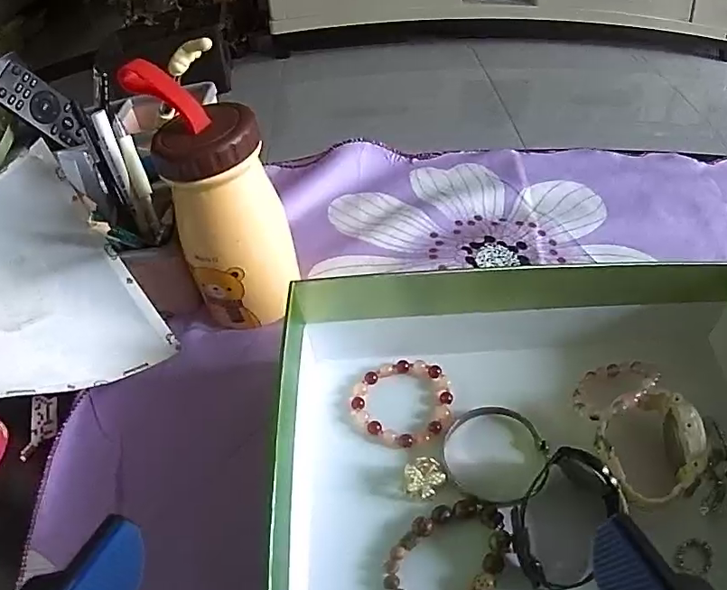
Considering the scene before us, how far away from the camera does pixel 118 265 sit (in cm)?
33.8

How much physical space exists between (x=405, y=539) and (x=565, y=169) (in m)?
0.35

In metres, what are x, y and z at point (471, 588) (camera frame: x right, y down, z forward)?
(0.054, 0.143, 0.242)

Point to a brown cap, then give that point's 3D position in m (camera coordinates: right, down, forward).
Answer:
[211,144], at (-0.080, -0.081, 0.280)

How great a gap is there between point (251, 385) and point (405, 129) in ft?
3.81

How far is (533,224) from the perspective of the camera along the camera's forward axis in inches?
16.39

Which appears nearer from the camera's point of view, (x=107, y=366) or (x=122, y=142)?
(x=107, y=366)

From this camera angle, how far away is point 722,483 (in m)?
0.26

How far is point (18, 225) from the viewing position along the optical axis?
0.34 metres

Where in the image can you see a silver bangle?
[493, 447]

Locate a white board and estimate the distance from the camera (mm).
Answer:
[23, 293], 316 mm

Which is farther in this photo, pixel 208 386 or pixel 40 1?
pixel 40 1

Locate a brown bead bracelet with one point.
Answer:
[443, 571]

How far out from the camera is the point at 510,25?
5.509 ft

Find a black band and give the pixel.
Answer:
(561, 542)

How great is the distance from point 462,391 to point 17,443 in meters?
0.30

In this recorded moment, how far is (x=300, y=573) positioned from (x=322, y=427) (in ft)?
0.29

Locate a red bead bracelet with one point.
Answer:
(400, 404)

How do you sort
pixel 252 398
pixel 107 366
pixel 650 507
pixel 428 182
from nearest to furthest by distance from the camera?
1. pixel 650 507
2. pixel 107 366
3. pixel 252 398
4. pixel 428 182

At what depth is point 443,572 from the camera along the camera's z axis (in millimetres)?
249

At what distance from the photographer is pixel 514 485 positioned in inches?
10.96

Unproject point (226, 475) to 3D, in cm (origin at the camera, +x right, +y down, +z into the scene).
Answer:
(-7.8, 10.1, 29.6)

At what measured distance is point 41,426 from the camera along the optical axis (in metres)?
0.33
